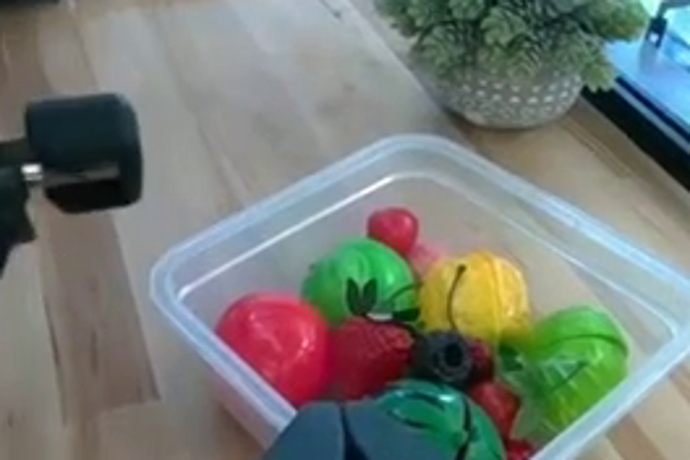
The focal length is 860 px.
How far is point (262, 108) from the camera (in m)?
0.562
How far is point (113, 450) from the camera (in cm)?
36.3
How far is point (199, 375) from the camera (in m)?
0.393
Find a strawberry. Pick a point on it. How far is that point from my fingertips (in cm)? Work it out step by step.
Where the fingertips would meet: at (343, 440), depth ≈ 10.9 cm
Strawberry: at (369, 346), depth ≈ 34.9 cm
Forward = object depth − fingertip depth = 34.9 − 10.9 = 24.0 cm
Right of the fingertips ≈ 3.4 cm
Down from the fingertips ≈ 0.2 cm
Total distance = √(forward² + right² + down²) = √(24.0² + 3.4² + 0.2²) = 24.2 cm
